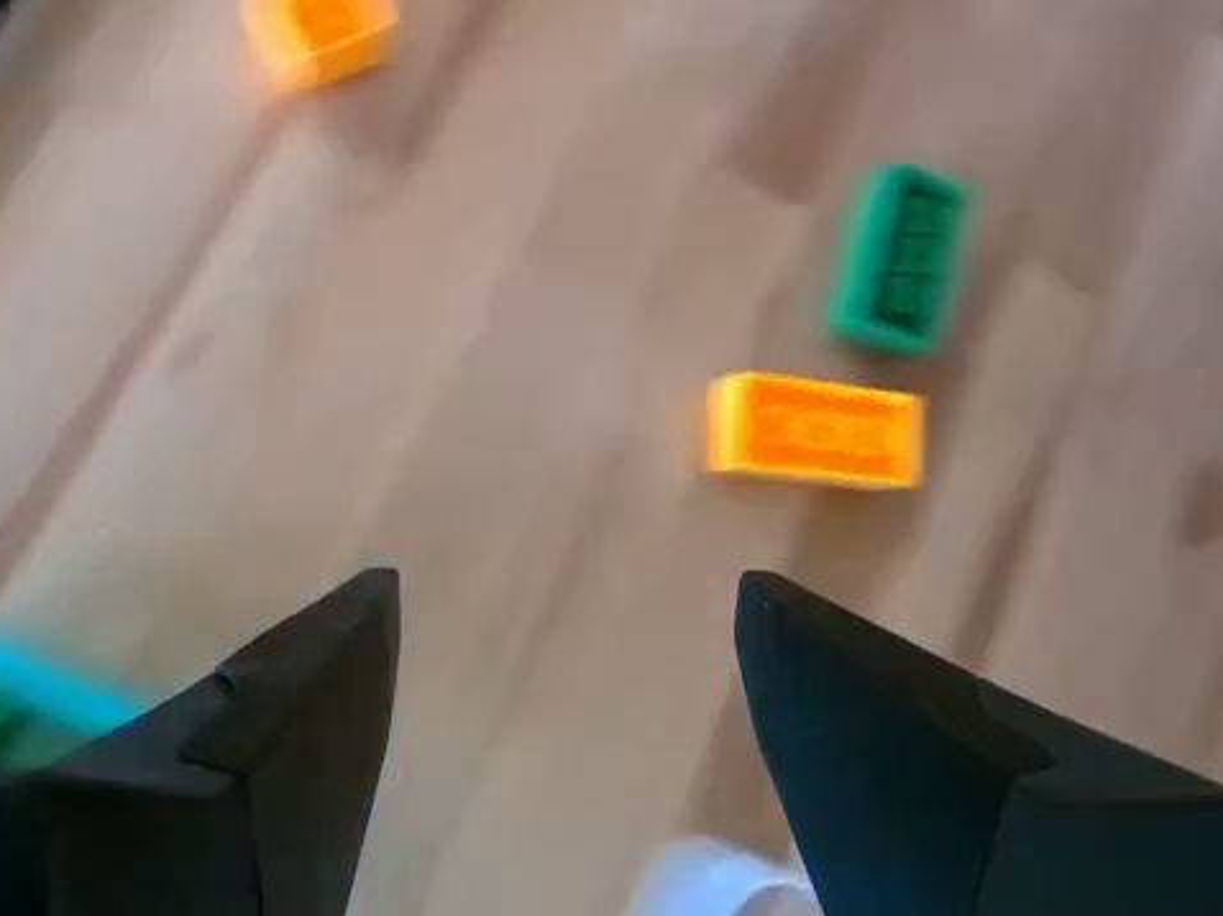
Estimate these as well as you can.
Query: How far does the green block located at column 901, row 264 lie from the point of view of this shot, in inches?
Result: Its depth is about 11.7 inches.
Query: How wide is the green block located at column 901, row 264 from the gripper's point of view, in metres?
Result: About 0.042 metres, judging by the image.
